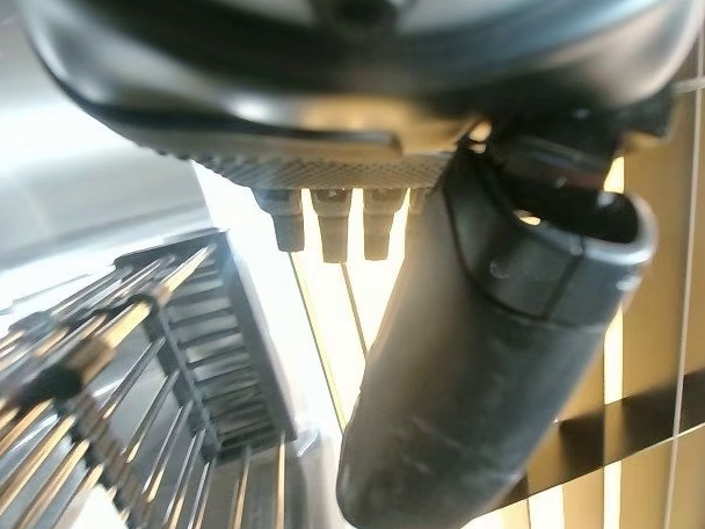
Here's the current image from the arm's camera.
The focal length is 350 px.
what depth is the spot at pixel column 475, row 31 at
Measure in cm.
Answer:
4.4 cm
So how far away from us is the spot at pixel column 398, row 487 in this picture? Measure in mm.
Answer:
66 mm
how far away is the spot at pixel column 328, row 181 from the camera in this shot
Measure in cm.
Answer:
8.5 cm
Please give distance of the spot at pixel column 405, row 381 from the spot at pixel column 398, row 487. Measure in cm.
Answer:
2.4 cm
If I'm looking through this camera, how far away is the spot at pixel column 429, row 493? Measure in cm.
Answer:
6.3 cm
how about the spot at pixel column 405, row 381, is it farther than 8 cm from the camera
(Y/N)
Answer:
N
